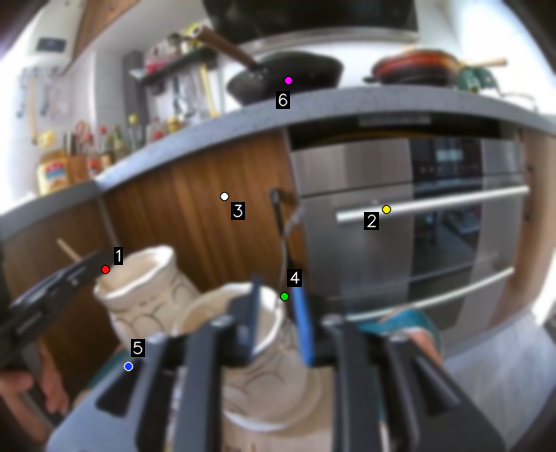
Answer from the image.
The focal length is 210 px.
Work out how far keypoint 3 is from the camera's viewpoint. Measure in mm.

around 367 mm

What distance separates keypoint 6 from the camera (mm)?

around 446 mm

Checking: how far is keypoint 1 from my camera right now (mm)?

around 140 mm

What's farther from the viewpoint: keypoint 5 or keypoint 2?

keypoint 2

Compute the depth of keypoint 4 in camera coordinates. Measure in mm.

around 419 mm

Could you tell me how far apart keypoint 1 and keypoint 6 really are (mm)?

around 541 mm

